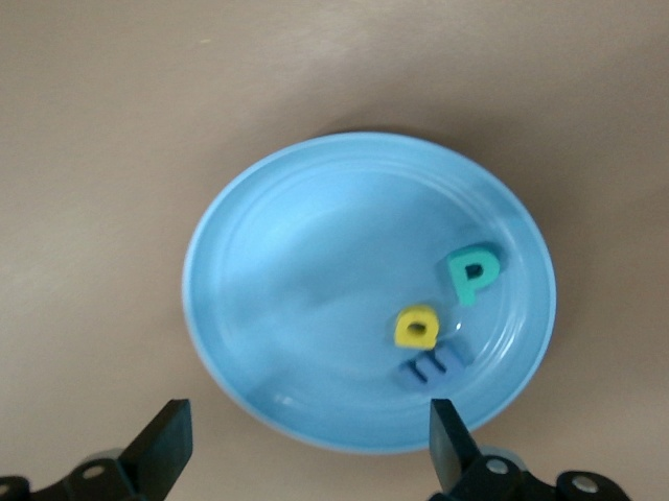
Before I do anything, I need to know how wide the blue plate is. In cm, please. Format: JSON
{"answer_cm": 19.5}
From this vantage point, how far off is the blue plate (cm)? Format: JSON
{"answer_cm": 21.7}
